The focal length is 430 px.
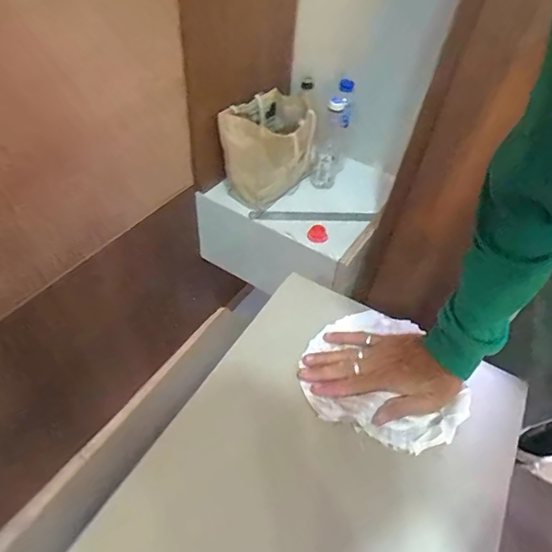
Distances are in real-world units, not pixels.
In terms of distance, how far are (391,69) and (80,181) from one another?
2.398ft

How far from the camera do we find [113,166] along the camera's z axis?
29.67 inches

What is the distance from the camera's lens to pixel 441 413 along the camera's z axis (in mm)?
458

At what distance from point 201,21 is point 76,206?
1.318 feet

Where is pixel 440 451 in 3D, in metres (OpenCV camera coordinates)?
(0.166, 0.178, 0.435)

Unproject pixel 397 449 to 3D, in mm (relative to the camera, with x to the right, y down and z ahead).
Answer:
(122, 174, 433)

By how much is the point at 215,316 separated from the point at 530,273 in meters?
0.357

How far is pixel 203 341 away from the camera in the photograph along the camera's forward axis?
53.1 cm

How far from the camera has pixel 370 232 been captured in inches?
33.95

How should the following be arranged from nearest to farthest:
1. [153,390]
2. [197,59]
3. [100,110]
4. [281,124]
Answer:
[153,390], [100,110], [197,59], [281,124]

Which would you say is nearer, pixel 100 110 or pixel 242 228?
pixel 100 110

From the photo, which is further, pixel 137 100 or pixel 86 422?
pixel 86 422

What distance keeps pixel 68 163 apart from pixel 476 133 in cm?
63.7

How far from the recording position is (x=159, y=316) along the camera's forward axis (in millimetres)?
1088

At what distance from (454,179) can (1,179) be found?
676mm

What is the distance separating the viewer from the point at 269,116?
37.59 inches

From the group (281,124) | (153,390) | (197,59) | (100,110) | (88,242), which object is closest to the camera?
(153,390)

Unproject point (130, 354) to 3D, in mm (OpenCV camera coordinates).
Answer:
(-360, 195, 1066)

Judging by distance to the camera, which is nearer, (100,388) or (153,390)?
(153,390)

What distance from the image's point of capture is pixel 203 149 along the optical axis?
901 mm

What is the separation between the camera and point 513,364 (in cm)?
56.2

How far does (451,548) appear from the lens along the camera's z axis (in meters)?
0.374

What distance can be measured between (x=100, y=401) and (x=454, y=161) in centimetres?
91.9
